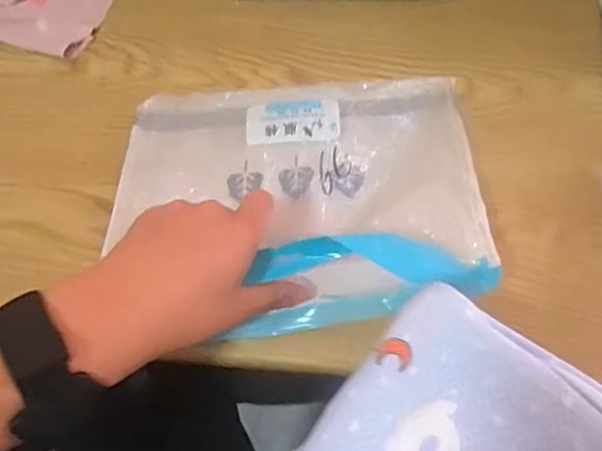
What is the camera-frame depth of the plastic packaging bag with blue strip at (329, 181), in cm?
42.5
